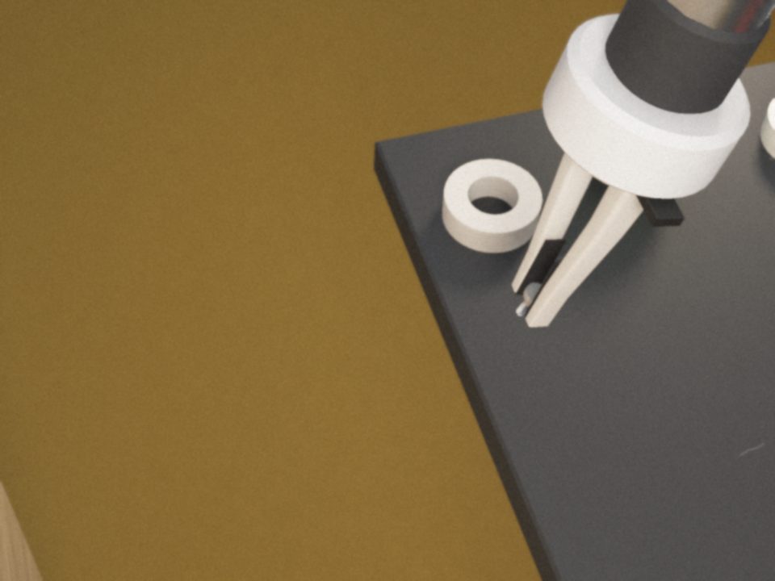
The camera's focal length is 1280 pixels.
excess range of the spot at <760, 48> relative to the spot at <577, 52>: 1.61 metres
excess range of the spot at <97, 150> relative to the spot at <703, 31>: 1.46 metres
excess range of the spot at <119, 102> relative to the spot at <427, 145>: 1.17 metres
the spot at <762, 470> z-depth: 0.70 metres
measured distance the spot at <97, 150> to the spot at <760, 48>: 1.10 metres
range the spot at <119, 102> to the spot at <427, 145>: 1.27 metres
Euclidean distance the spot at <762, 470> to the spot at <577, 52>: 0.29 metres
